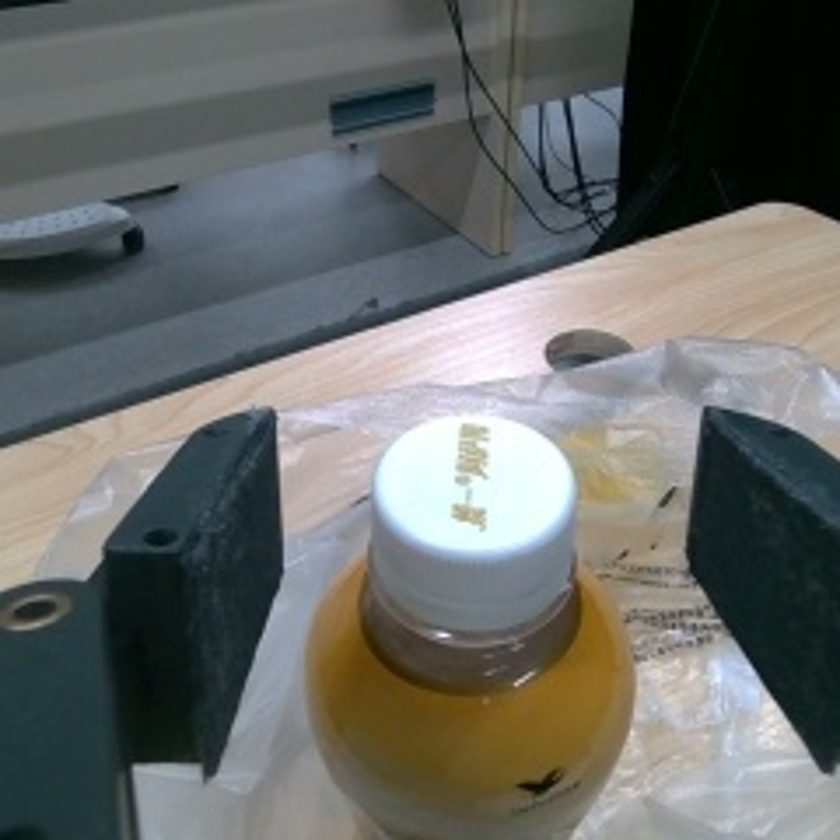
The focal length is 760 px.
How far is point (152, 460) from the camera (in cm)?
23.4
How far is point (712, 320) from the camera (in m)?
0.43
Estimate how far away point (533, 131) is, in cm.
167.1
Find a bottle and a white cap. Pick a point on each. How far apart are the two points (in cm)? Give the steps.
Bottle: at (470, 656), depth ≈ 11.0 cm
White cap: at (474, 481), depth ≈ 10.8 cm
Offset in the image plane ≈ 2.6 cm
Depth offset = 11.0 - 10.8 = 0.2 cm
Total distance = √(offset in the image plane² + depth offset²) = √(2.6² + 0.2²) = 2.6 cm
